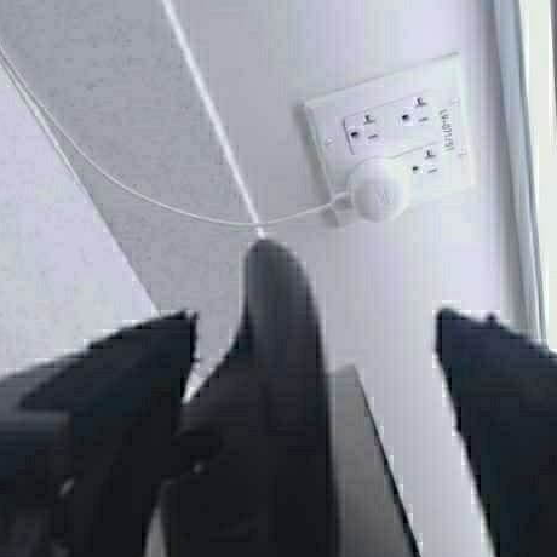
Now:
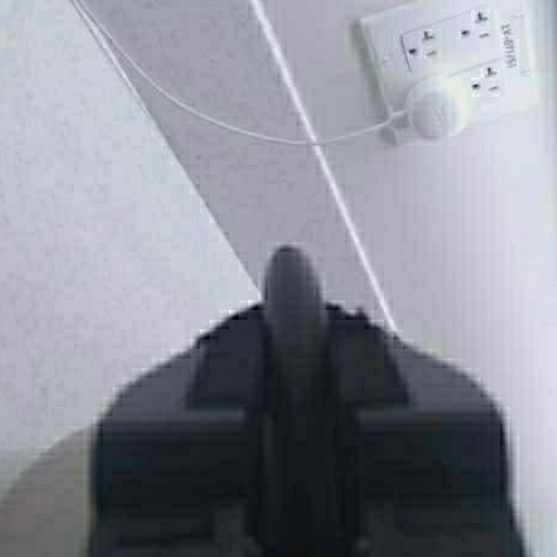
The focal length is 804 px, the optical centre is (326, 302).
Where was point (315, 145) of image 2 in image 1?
[257, 227]
